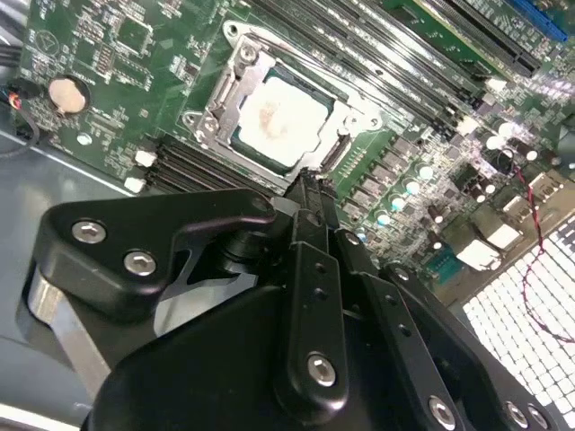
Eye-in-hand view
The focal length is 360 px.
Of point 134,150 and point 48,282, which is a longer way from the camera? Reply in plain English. That would be point 134,150.
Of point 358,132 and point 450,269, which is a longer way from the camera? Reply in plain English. That would be point 450,269.
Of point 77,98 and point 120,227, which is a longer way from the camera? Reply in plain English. That would be point 77,98.
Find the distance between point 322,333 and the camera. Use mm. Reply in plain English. Point 322,333 sits about 70 millimeters away.
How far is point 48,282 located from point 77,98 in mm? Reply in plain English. Close to 173 millimeters.
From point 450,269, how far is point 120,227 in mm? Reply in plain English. The distance is about 240 millimeters.
